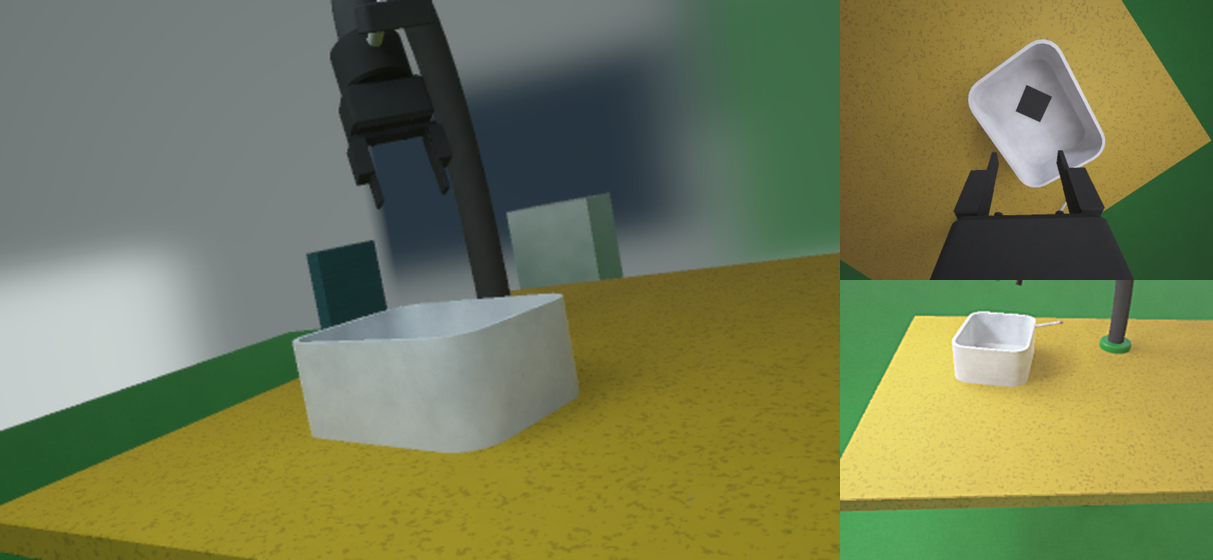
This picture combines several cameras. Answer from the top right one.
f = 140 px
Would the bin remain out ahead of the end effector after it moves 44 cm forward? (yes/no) no
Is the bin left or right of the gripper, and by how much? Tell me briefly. Approximately 0.7 cm right.
